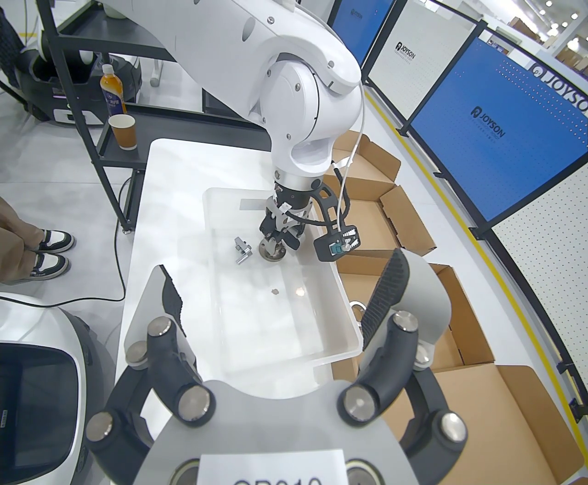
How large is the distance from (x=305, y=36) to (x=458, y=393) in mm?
490

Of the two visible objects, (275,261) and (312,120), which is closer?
(312,120)

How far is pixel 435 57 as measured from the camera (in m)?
1.783

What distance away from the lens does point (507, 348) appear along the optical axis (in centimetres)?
101.1

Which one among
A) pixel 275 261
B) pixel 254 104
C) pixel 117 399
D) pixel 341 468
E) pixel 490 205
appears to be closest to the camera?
pixel 341 468

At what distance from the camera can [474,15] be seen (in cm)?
142.8

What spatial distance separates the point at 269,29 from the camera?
0.593 feet

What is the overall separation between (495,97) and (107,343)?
8.909 ft

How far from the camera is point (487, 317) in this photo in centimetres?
110.8

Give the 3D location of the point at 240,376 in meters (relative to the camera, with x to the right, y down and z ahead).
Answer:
(-0.067, 0.195, 0.307)

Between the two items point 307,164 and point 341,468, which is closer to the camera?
point 341,468

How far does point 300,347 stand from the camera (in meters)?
0.352

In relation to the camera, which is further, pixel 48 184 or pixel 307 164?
pixel 48 184

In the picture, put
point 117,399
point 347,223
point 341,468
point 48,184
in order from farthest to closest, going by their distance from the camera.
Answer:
point 48,184, point 347,223, point 117,399, point 341,468

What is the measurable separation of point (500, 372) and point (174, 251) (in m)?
0.602

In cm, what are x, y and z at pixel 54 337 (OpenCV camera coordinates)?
(-55.0, 23.4, 48.2)

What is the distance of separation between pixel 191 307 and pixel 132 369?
11.15 inches

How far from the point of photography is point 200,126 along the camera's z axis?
2.848 feet

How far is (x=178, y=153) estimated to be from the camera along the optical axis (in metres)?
0.501

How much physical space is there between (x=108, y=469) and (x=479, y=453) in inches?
17.01

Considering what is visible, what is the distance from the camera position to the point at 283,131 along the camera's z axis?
0.234 meters

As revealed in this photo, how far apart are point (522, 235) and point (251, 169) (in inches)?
82.31

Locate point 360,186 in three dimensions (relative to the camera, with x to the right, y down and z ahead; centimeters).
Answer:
(19.9, -14.2, 60.4)
